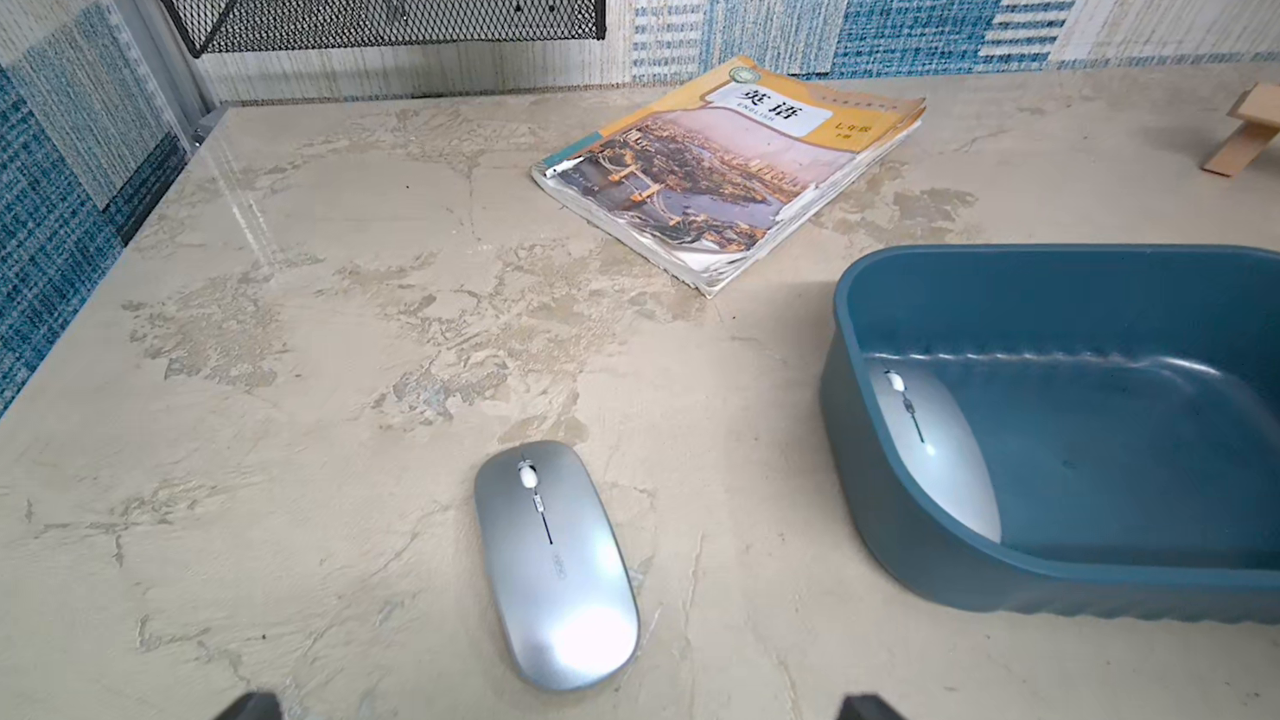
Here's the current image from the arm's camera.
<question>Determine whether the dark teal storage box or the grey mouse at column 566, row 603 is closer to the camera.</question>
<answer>grey mouse</answer>
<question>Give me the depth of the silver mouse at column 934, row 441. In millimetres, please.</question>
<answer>259</answer>
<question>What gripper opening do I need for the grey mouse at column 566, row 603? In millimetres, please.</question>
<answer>54</answer>
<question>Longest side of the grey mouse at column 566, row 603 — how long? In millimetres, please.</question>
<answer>103</answer>
